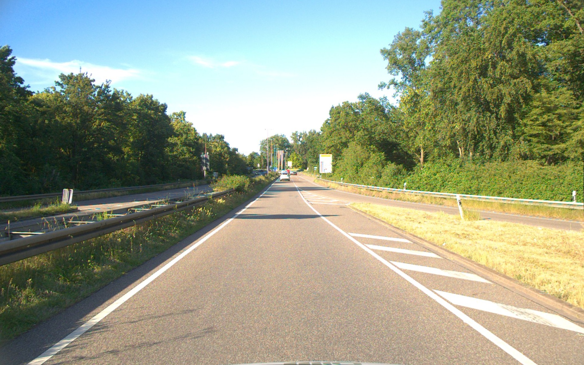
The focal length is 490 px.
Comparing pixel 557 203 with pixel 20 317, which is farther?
pixel 557 203

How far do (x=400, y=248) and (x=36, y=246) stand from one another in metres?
7.26

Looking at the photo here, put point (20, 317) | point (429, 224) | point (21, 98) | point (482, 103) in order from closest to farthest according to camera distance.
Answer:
1. point (20, 317)
2. point (429, 224)
3. point (482, 103)
4. point (21, 98)

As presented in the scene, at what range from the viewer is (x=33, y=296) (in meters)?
6.11

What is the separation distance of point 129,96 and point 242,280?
68.5 m

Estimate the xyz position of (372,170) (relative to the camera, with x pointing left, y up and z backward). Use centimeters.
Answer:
(-917, 104, -5928)

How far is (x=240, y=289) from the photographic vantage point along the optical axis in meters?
6.90

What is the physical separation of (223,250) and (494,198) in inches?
858

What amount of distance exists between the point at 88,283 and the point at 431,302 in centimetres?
483

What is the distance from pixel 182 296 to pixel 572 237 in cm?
1321

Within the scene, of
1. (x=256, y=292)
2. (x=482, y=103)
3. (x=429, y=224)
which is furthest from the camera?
(x=482, y=103)

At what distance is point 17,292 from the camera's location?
6.09m

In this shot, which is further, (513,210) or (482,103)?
(482,103)

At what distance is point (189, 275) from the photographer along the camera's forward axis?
790 cm

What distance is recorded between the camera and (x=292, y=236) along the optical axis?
43.1ft

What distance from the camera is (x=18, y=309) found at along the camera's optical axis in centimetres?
549

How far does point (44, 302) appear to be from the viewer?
5968 millimetres

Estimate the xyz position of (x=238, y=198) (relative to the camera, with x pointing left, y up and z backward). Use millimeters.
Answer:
(3534, -1080, -29631)

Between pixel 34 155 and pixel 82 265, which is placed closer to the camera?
pixel 82 265

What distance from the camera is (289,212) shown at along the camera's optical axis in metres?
22.6

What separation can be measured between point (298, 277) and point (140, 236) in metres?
5.68

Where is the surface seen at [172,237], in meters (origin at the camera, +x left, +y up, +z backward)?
(3.17, -1.41, -12.46)

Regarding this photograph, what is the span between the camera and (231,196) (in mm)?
29040
